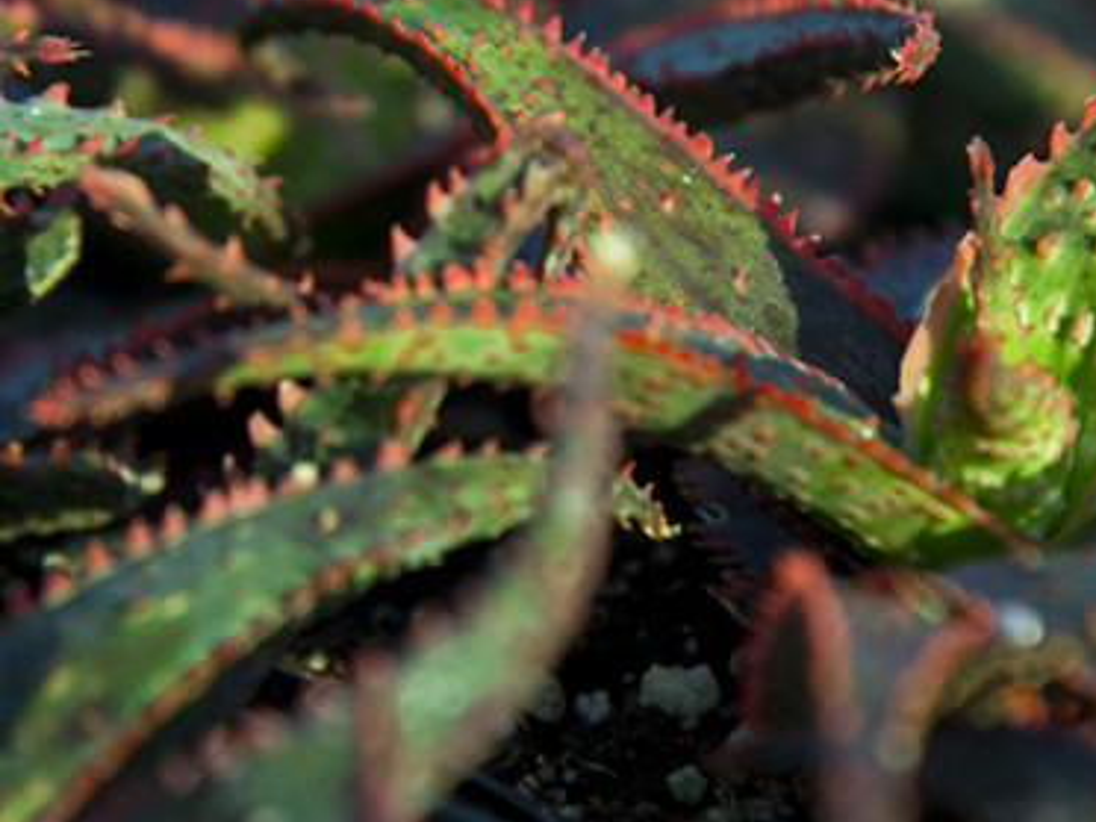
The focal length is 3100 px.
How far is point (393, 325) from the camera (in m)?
0.182
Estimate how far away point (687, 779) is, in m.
0.214
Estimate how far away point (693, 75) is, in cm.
23.2
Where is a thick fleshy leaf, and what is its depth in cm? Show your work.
Pixel: (655, 399)
Edge pixels: (63, 381), (1017, 540)
Size in the image = √((1017 − 63)² + (540 − 381)²) = 967 px
True size ≈ 5.9 cm
Depth = focal length × true size ÷ size in the image = 3100 × 5.9 ÷ 967 = 18.9 cm
